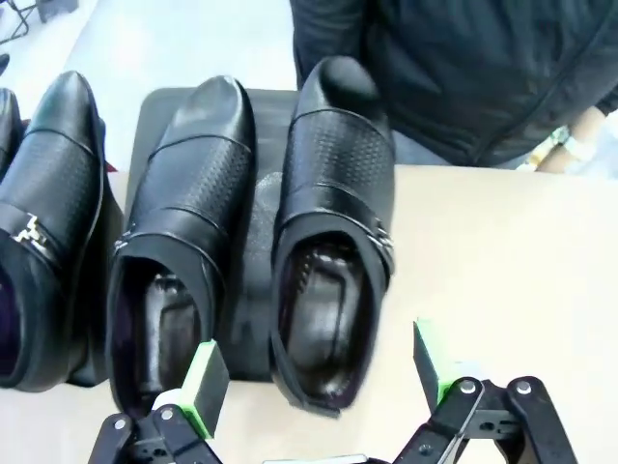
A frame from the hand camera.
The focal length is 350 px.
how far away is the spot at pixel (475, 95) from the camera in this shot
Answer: 12.7 inches.
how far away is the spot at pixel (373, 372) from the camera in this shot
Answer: 13.3 inches.
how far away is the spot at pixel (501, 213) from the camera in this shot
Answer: 16.0 inches.
